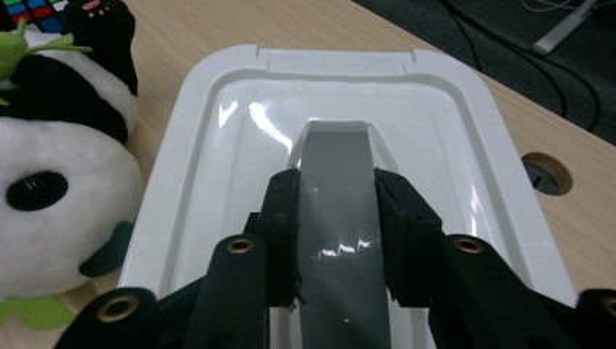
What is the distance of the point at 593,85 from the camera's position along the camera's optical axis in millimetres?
1301

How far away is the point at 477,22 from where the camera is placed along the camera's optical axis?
4.878ft

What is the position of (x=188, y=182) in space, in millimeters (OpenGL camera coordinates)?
(-58, -4, -153)

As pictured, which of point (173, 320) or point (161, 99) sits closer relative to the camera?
point (173, 320)

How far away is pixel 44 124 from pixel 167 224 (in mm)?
136

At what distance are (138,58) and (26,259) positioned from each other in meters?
0.27

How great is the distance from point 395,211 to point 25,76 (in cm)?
24.3

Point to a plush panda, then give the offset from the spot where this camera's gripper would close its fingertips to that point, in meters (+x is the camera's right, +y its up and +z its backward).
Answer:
(57, 146), offset (-0.162, 0.024, -0.079)

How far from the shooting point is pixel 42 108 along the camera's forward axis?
0.668 ft

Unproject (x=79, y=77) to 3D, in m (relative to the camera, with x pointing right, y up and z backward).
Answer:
(-0.161, 0.068, -0.221)

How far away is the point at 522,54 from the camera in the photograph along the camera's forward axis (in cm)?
138.1

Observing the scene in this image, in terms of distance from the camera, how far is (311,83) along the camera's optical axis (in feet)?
0.62

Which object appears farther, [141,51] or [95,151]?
[141,51]

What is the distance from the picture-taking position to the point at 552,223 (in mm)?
281

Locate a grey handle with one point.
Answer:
(337, 153)

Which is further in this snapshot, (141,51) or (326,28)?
(326,28)

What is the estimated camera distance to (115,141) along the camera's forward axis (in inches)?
9.01

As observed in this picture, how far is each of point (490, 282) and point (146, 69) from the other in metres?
0.40

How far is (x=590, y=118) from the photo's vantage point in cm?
120.8
